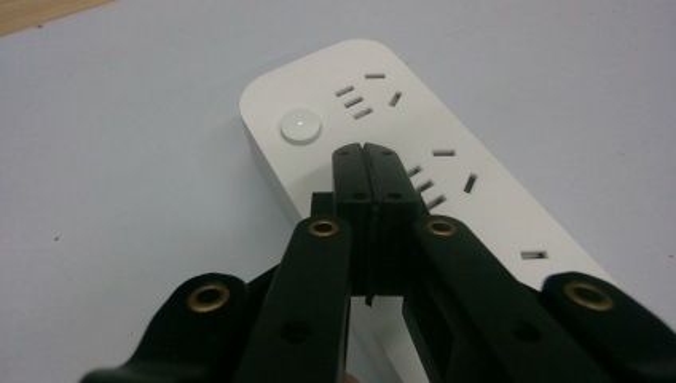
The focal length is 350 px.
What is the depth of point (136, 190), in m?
0.15
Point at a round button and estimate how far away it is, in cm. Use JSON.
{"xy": [302, 123], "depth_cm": 12.5}
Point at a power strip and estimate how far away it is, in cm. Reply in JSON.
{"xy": [346, 96], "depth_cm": 13.3}
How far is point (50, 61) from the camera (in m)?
0.19
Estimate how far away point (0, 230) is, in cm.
14.2
